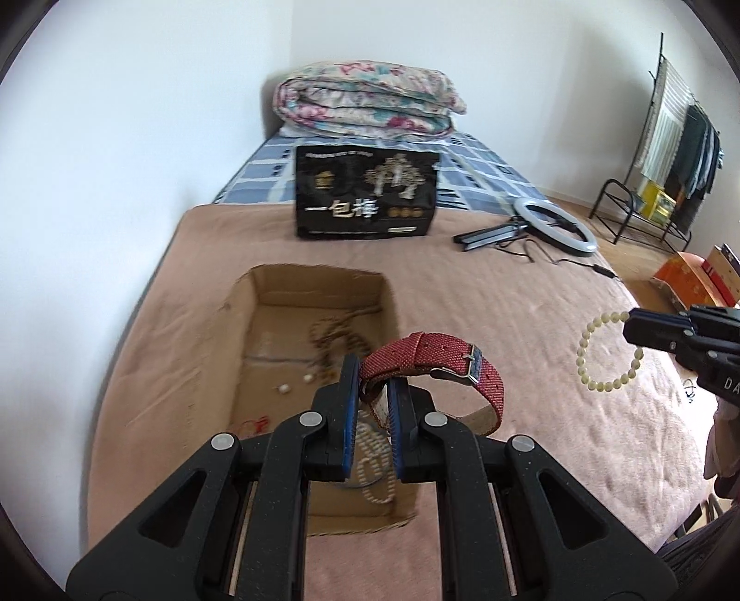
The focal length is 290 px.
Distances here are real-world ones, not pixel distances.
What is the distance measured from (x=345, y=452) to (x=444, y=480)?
0.028 m

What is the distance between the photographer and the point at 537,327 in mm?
367

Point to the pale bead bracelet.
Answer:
[606,351]

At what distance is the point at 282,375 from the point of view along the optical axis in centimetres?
27.9

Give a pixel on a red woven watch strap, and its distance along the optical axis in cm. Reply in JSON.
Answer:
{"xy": [440, 357], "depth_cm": 9.6}

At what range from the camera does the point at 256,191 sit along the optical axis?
0.607 m

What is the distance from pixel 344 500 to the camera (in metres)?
0.197

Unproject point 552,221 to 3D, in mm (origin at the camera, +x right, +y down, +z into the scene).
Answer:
(506, -197, 661)

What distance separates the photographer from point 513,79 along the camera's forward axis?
3.774 ft

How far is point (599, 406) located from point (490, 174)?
0.839 m

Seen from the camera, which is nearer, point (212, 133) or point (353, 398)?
point (353, 398)

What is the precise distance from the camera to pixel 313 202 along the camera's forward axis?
413 millimetres

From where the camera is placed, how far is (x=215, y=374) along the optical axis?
227 mm

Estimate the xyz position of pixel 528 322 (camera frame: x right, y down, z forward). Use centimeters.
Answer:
(23.1, 4.5, 37.3)

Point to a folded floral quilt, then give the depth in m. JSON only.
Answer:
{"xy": [366, 103], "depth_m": 0.898}

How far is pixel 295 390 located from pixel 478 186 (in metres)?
0.757

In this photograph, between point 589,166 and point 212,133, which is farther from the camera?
point 589,166

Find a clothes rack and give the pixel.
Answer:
(670,153)

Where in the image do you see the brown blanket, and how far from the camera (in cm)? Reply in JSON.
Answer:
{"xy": [508, 333], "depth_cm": 35.5}

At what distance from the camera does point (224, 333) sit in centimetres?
25.6

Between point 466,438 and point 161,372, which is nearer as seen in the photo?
point 466,438

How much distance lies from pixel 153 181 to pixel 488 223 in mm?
645

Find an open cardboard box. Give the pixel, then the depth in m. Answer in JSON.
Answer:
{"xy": [241, 323], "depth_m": 0.295}
